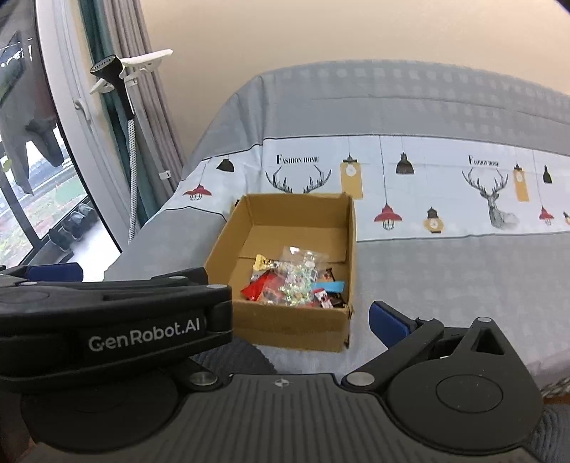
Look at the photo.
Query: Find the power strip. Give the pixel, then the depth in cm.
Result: I don't see a power strip.
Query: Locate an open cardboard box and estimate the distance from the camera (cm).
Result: (x=285, y=329), 43.9 centimeters
